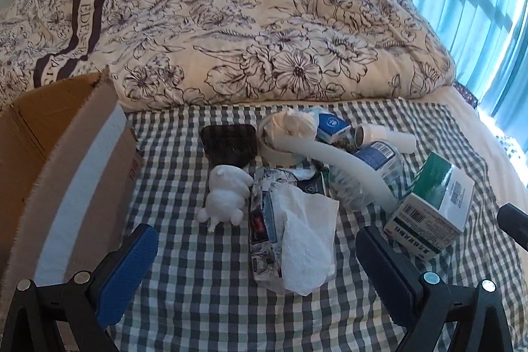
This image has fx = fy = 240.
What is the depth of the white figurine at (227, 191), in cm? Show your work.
Physical span ≈ 6.6 cm
Edge pixels: (218, 223), (235, 166)
Apparent span = √((235 - 218)² + (223 - 166)²) = 59 px
Depth = focal length · physical span / apparent span = 240 · 6.6 / 59 = 26.8 cm
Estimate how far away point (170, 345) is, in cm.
17.3
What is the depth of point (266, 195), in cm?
23.0
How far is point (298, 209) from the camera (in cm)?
22.8
